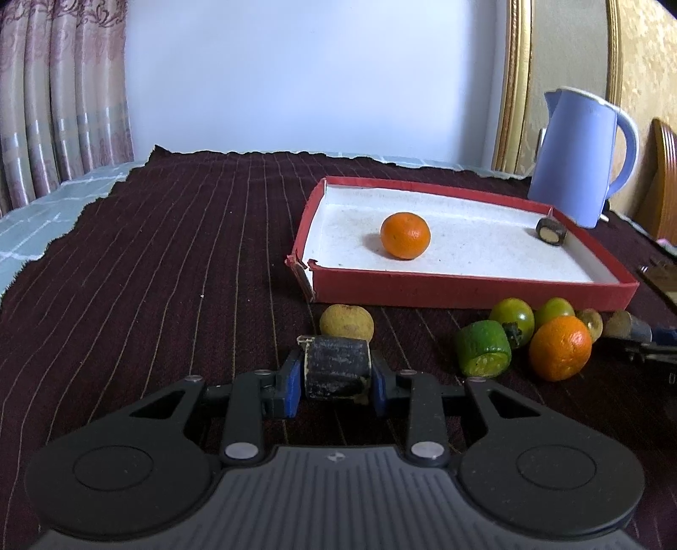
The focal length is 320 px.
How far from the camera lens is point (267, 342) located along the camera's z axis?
0.184 meters

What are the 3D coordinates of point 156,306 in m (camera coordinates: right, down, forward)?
(-0.129, 0.018, 0.201)

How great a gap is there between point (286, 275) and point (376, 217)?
0.477 feet

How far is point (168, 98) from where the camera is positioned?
825 millimetres

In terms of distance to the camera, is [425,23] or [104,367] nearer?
[104,367]

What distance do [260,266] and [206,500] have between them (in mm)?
219

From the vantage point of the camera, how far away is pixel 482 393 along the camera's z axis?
8.2cm

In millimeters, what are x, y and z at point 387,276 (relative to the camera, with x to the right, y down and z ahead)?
(32, -3, 196)

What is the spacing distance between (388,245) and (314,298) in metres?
0.091

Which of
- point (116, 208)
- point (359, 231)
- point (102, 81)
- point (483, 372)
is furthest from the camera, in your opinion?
point (102, 81)

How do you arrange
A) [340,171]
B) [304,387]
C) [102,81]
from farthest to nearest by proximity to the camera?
1. [102,81]
2. [340,171]
3. [304,387]

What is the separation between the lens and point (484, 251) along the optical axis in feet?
0.970

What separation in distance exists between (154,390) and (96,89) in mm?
1169

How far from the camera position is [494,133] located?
730 millimetres

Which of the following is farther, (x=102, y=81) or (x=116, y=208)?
(x=102, y=81)

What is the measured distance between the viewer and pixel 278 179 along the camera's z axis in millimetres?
451

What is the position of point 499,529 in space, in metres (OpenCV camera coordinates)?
(0.027, 0.041, 0.035)

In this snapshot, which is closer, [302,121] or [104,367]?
[104,367]

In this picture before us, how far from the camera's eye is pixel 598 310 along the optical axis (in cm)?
21.9

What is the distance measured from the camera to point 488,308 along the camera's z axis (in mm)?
212

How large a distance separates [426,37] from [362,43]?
182 mm

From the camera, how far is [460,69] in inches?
27.72

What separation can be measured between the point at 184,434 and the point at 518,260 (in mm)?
318
